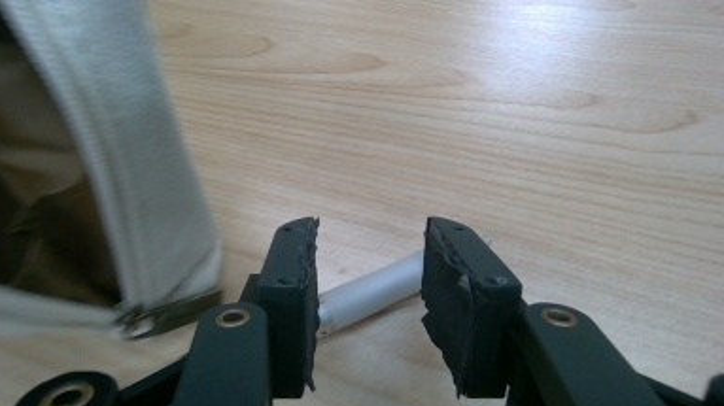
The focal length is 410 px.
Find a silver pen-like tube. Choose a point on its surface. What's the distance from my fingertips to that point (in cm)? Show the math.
Where the fingertips would meet: pixel (369, 250), depth ≈ 11.2 cm
Silver pen-like tube: pixel (373, 287), depth ≈ 12.3 cm
Ahead = object depth − fingertip depth = 12.3 − 11.2 = 1.1 cm
Right of the fingertips ≈ 0.2 cm
Down from the fingertips ≈ 1.2 cm
Distance = √(ahead² + right² + down²) = √(1.1² + 0.2² + 1.2²) = 1.6 cm
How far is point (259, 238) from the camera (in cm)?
14.0
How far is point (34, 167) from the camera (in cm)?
15.5
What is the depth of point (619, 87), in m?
0.16
